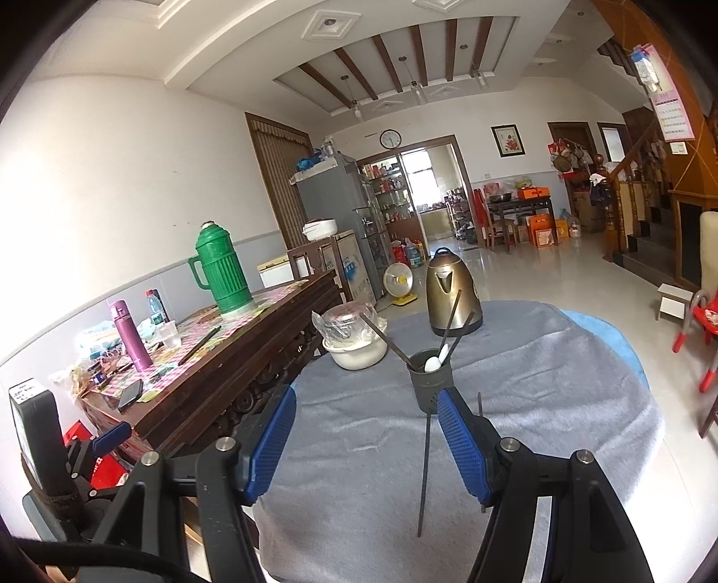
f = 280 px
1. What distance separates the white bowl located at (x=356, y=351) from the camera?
around 66.7 centimeters
